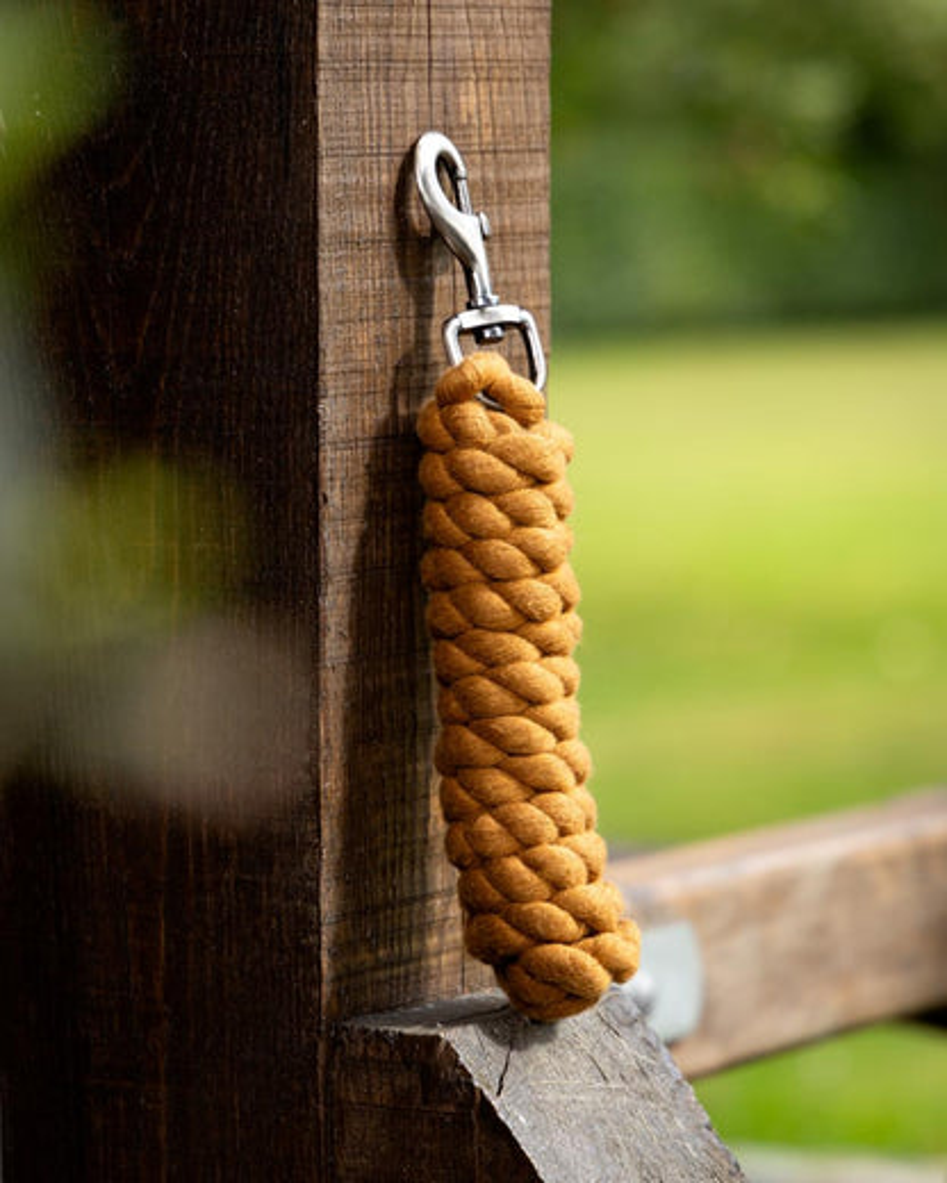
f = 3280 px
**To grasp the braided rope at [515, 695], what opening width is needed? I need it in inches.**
2.2 inches

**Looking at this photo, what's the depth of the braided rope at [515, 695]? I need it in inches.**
51.9 inches

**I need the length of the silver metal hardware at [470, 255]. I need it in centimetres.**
11.3 centimetres

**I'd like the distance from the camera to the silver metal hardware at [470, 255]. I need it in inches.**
52.3 inches

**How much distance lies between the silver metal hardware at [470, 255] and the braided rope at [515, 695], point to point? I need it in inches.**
7.0 inches

